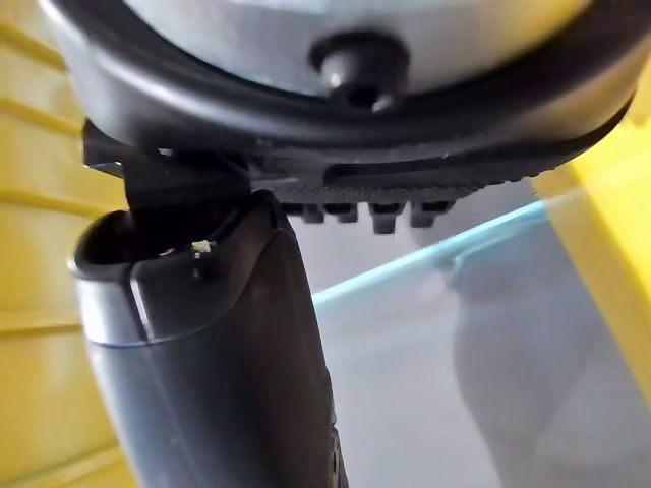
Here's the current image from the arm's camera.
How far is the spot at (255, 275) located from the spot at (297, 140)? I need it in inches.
1.1 in
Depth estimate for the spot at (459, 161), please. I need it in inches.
2.7 in
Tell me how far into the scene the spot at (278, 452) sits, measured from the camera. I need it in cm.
6.7 cm
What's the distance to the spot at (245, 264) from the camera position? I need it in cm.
6.3 cm
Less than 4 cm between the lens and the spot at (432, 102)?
Nope
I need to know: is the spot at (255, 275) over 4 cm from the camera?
Yep
